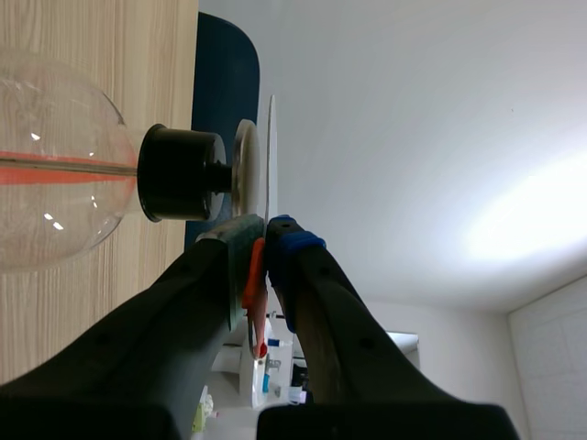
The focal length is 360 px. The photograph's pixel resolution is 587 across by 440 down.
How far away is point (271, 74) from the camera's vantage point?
1.09 metres

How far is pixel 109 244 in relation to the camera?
327mm

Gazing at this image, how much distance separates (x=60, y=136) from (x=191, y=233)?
18.03 inches

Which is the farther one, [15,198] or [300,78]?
[300,78]

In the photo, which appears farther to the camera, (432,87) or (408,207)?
(408,207)

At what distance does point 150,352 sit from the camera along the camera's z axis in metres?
0.07

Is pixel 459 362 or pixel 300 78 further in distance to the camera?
pixel 459 362

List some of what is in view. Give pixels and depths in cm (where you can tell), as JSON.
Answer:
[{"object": "black stopper", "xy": [179, 173], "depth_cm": 12.9}, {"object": "thin orange-red strip", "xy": [253, 289]}]

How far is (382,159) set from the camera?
4.404 feet

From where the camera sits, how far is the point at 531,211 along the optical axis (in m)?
1.49

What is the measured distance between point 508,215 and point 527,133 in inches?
19.23

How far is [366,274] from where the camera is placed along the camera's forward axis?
2.17 metres

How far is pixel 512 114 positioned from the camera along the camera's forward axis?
1107mm

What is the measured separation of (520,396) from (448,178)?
5.679ft

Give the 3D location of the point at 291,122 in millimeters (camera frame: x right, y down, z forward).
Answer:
(-27, -329, 1236)

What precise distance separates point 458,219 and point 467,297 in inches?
37.01

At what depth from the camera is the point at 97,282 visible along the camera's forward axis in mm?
316

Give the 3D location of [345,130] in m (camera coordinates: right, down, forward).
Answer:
(0.160, -0.302, 1.244)
